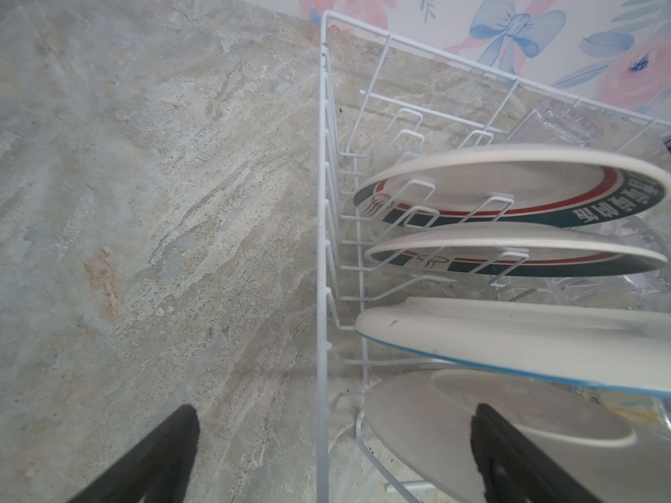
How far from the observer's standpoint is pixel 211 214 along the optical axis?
0.260m

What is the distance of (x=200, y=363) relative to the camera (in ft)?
0.696

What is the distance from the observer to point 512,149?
0.131m

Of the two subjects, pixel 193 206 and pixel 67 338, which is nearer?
pixel 67 338

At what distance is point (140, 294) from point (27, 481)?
117 mm

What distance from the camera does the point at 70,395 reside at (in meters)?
0.185

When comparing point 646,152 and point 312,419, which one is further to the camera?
point 646,152

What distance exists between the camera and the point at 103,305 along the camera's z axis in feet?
0.688

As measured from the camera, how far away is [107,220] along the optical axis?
23.3cm

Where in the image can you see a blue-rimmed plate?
[550, 344]

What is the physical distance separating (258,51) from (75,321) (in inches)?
13.72

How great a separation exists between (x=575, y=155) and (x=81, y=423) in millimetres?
313

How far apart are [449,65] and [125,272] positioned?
0.542m

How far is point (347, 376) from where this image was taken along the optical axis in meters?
0.237

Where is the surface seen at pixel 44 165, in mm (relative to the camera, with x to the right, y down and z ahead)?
(-247, -68, 239)

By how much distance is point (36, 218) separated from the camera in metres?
0.221

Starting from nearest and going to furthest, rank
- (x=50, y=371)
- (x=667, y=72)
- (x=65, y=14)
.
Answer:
1. (x=50, y=371)
2. (x=65, y=14)
3. (x=667, y=72)

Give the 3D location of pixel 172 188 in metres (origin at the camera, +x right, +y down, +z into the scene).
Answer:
(-0.150, -0.053, 0.260)
